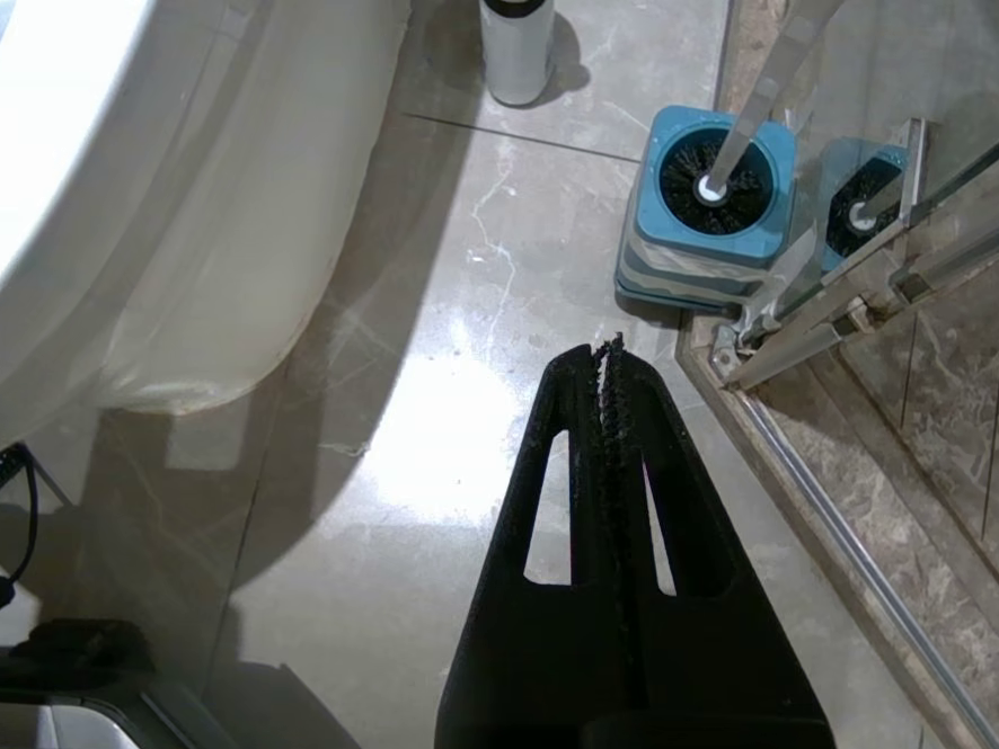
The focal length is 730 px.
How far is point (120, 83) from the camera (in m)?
0.23
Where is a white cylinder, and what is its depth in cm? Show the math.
Position in the image: (514, 44)
Edges: (483, 53), (551, 53)
Size in the image = 551 - 483 = 68 px
Actual size ≈ 5.2 cm
Depth = focal length * actual size / size in the image = 730 * 5.2 / 68 = 55.8 cm
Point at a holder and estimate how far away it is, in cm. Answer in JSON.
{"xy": [703, 242], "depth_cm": 45.2}
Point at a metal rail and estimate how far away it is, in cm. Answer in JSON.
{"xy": [928, 259], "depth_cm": 28.3}
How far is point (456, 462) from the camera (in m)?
0.58
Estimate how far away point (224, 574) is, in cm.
56.1
